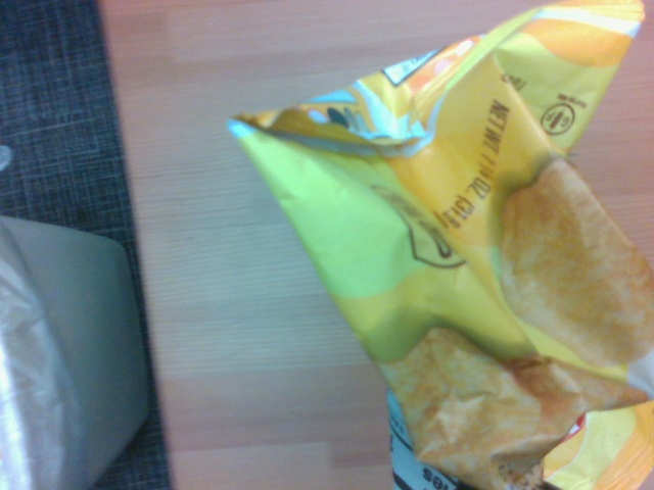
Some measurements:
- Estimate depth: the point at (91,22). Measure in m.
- ~0.895 metres
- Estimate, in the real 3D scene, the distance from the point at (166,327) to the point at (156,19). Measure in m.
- ~0.170 metres
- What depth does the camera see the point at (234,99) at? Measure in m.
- ~0.344 metres
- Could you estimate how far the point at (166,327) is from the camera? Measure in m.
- ~0.341 metres
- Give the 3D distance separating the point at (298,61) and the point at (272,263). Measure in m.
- ~0.113 metres
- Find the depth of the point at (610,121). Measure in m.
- ~0.334 metres
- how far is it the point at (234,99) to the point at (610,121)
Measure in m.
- ~0.203 metres
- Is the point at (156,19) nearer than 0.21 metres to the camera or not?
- no
